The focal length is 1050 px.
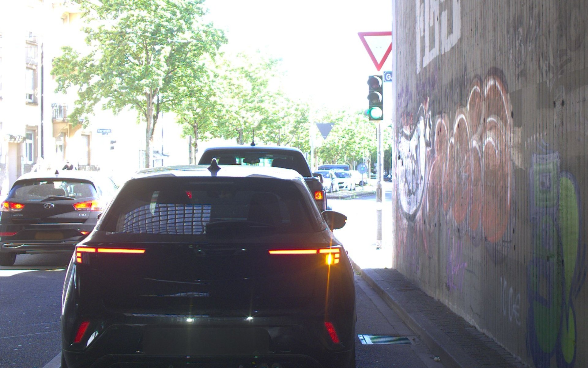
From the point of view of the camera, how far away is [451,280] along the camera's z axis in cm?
1100

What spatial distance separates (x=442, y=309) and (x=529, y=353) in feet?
10.1

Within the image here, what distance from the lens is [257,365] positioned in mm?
5771

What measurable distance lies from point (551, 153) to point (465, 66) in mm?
3300

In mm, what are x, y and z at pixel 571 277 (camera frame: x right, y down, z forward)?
(1737, 599, 6521)

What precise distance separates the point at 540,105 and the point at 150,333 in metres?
3.23

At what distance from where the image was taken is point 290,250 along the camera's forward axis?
5925 millimetres

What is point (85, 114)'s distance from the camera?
57.7m

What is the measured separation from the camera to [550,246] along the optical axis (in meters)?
7.11

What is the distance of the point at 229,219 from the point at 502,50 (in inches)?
141

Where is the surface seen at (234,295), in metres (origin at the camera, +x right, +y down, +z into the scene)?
(-0.32, 0.63, 5.80)

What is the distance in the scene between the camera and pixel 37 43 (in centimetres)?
5816

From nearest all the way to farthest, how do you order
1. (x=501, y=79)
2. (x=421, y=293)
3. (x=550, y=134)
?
1. (x=550, y=134)
2. (x=501, y=79)
3. (x=421, y=293)

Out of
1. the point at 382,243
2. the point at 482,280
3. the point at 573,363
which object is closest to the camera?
the point at 573,363

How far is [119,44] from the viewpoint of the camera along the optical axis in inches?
2181

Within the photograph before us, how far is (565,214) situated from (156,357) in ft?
9.22

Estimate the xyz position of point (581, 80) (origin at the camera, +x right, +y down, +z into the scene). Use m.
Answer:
(1.75, -0.60, 6.36)

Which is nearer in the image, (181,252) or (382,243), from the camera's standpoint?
(181,252)

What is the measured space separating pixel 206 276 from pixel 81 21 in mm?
59657

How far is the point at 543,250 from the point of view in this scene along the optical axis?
23.7 feet

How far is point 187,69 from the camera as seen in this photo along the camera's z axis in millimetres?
59638

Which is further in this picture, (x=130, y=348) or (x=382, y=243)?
(x=382, y=243)
